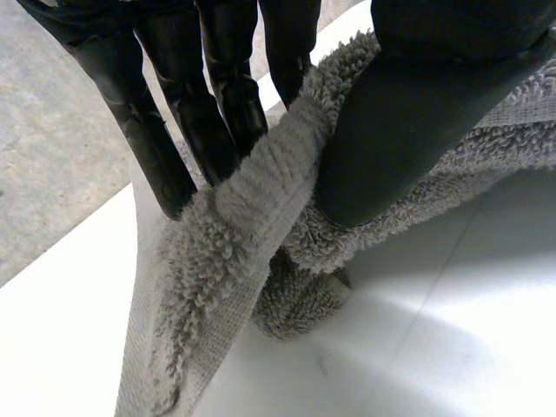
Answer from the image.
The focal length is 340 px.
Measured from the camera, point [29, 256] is 20.0 inches away.
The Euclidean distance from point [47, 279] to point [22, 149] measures 7.6 inches.
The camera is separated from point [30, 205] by 19.7 inches.
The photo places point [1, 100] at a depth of 18.2 inches.
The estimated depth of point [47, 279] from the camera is 17.6 inches.
